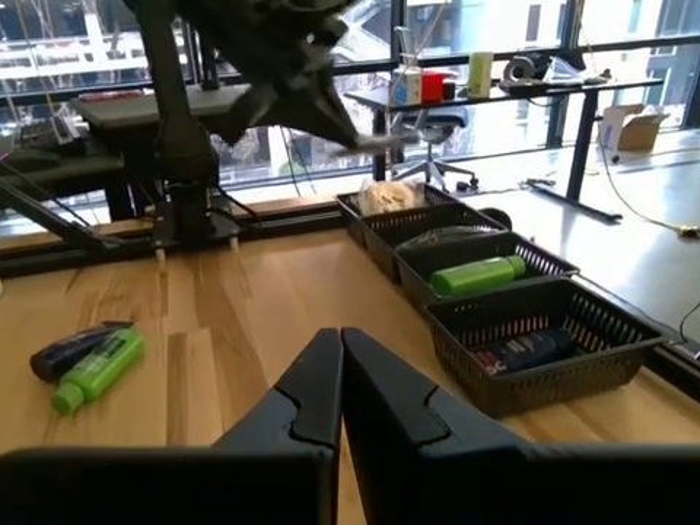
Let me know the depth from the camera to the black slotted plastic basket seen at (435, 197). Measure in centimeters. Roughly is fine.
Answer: The camera is 71 cm from the black slotted plastic basket seen at (435, 197).
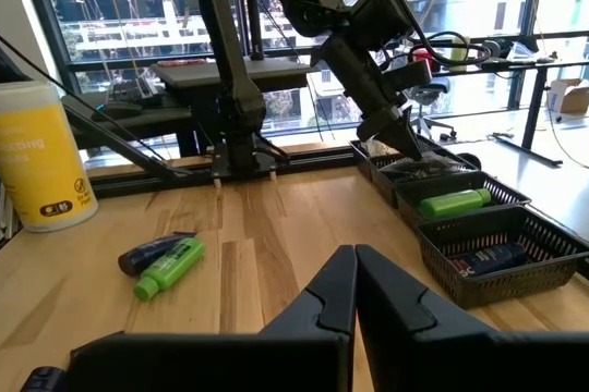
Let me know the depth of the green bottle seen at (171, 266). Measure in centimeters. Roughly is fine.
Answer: The camera is 42 cm from the green bottle seen at (171, 266).
